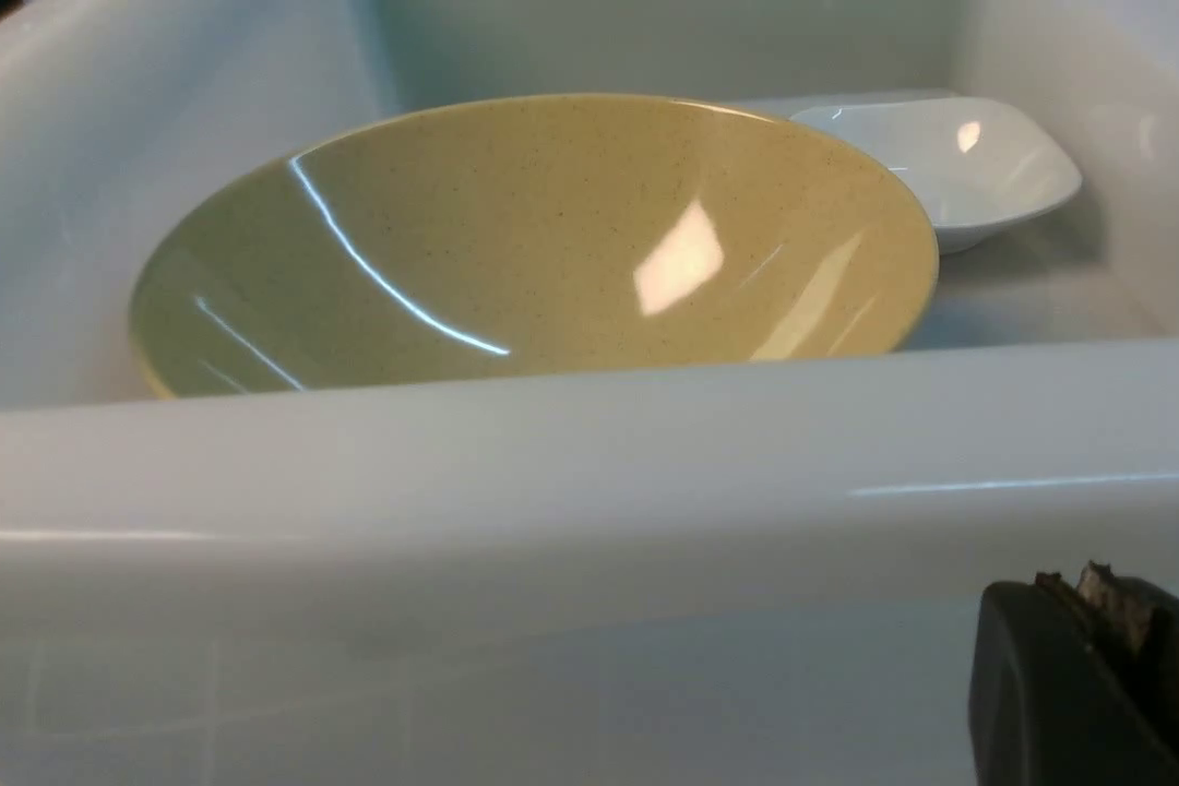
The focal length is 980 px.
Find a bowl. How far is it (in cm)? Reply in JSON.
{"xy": [533, 251], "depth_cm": 38.5}
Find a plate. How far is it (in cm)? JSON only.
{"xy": [948, 163], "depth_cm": 49.9}
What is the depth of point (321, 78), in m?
0.463
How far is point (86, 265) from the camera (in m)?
0.254
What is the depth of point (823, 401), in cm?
14.0
